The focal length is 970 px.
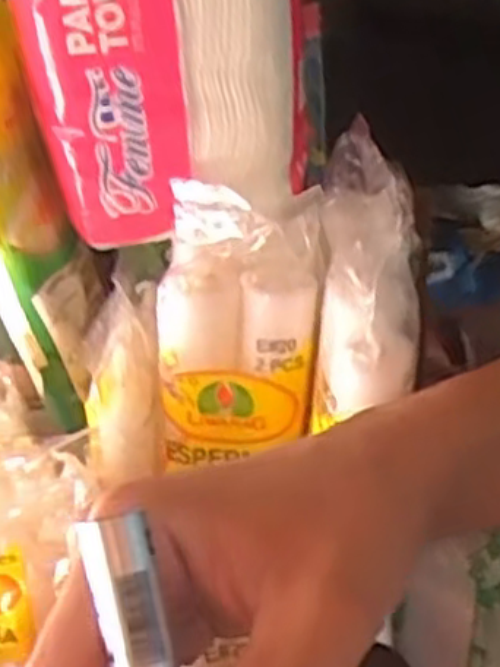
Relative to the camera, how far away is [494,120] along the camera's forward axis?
0.531 m

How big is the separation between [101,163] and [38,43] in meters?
0.054

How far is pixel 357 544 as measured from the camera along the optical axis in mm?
258

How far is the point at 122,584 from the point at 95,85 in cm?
20.7

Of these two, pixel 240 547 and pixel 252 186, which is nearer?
pixel 240 547

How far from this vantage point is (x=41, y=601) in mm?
378

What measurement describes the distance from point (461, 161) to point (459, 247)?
5.11 inches

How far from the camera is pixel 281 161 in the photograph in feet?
1.318

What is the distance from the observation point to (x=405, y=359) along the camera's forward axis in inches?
13.50

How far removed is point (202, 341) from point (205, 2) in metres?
0.130

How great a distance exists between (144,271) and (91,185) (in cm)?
7.4

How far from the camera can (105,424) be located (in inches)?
15.76

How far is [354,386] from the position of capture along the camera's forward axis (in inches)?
13.41

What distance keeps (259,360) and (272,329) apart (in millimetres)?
15

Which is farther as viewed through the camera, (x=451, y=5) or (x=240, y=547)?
(x=451, y=5)

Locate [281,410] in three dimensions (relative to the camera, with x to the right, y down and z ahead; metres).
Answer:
(0.013, 0.031, 0.399)

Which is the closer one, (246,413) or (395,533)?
(395,533)

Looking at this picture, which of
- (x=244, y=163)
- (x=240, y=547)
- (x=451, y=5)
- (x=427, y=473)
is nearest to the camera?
(x=240, y=547)

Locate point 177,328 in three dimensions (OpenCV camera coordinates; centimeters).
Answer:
(-2.8, -0.2, 38.4)

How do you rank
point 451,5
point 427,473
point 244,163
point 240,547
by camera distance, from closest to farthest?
point 240,547, point 427,473, point 244,163, point 451,5

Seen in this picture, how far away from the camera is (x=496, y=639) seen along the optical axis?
1.430 feet

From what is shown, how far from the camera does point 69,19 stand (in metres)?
0.347

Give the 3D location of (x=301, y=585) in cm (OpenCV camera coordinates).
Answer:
(1.3, 6.1, 24.1)
